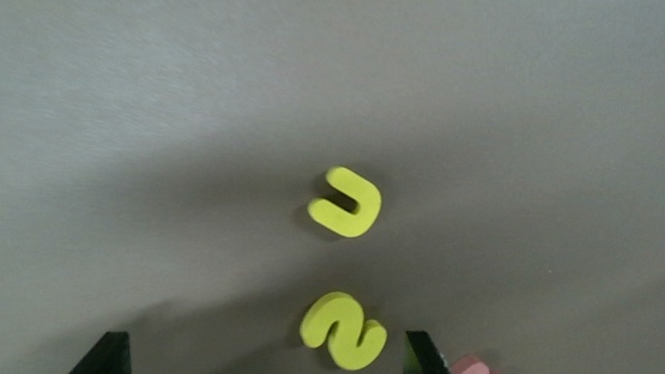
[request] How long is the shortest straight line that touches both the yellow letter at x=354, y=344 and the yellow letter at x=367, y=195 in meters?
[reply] 0.023
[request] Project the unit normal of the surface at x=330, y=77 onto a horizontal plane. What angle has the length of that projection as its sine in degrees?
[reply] 0
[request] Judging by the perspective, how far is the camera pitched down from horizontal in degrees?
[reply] 75
